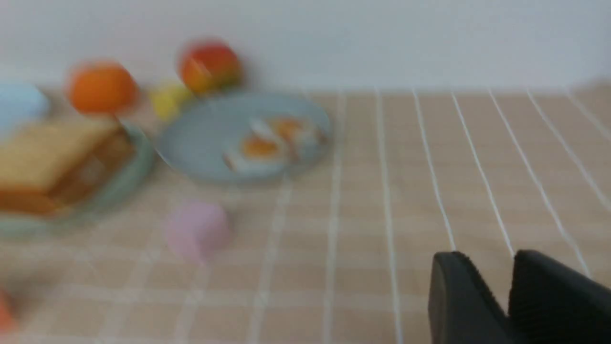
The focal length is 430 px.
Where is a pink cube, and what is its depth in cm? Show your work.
Location: (198, 232)
Opposite edges: (173, 252), (221, 207)
Size in pixels = √((221 − 173)² + (252 − 207)²) = 66 px
Real size ≈ 5.5 cm
Distance from the camera = focal length × real size / size in pixels = 430 × 5.5 / 66 = 35.8 cm
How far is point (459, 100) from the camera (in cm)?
59.8
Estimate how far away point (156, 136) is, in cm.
51.4
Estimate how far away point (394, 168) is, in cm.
47.8
